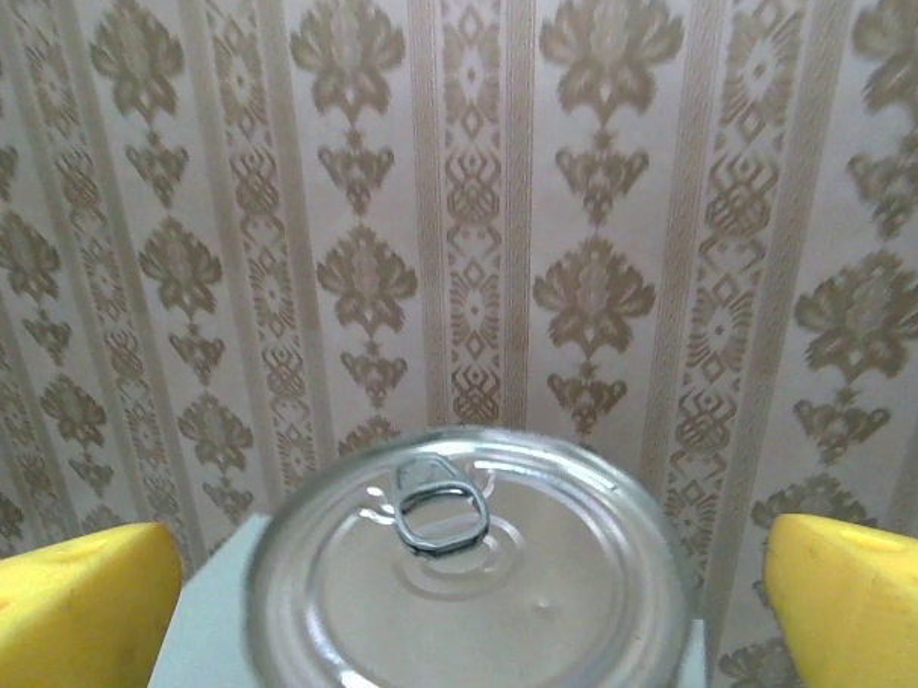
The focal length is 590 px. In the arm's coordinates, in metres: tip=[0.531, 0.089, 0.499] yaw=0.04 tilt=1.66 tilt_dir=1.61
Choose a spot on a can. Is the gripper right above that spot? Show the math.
Can: pixel (482, 558)
Going straight down, the gripper lands at: (474, 638)
Gap right in the picture ≈ 0.002 m
Gap up in the picture ≈ 0.018 m
Picture right, in the arm's axes = (cos(yaw), sin(yaw)) = (cos(0.04), sin(0.04)) = (0.999, 0.040)
Picture up, in the arm's axes = (-sin(yaw), cos(yaw)) = (-0.040, 0.999)
Move = gap right × picture right + gap up × picture up = 0.002 × (0.999, 0.040) + 0.018 × (-0.040, 0.999) = (0.001, 0.018) m
New position = tip + move = (0.531, 0.089) + (0.001, 0.018) = (0.532, 0.107) m
Length of the move = √(0.001² + 0.018²) = 0.018 m
Lined up (within 0.02 m)? 0.018 < 0.02, so yes
